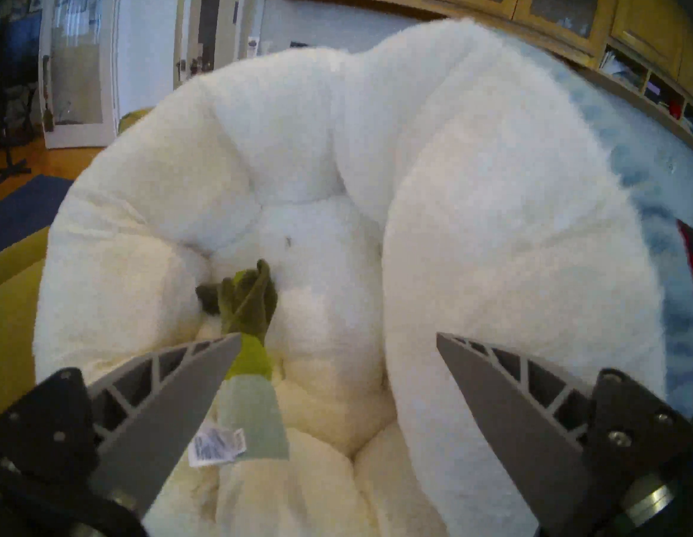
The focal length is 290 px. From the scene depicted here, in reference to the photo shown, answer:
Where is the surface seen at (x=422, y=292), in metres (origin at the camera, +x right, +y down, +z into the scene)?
(0.040, 0.013, 0.153)

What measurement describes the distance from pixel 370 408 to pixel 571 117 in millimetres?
283

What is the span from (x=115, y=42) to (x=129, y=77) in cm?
38.0

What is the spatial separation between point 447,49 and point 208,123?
207mm

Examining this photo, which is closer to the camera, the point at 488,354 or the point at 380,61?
the point at 488,354

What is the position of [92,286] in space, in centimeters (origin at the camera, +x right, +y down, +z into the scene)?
(-19.1, 1.5, 19.1)

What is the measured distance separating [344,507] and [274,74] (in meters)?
0.35

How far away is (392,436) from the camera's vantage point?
0.833 ft

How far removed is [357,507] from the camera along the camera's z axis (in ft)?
0.59

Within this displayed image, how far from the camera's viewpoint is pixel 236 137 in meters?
0.26

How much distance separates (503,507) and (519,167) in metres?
0.15

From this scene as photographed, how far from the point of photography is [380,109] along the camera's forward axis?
209mm

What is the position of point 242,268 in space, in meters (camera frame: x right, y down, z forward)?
(-0.119, 0.001, 0.326)

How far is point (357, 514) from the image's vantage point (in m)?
0.17

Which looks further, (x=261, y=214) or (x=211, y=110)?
(x=261, y=214)

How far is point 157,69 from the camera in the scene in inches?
97.81

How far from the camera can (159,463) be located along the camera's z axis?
0.06 meters

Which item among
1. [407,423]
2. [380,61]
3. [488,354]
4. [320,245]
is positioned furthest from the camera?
[320,245]

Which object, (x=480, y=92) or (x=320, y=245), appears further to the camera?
(x=320, y=245)

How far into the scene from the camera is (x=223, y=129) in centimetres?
25.2

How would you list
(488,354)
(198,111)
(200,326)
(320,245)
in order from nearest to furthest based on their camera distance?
(488,354) → (198,111) → (200,326) → (320,245)

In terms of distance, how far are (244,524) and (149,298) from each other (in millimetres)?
184

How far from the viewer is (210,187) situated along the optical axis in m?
0.27
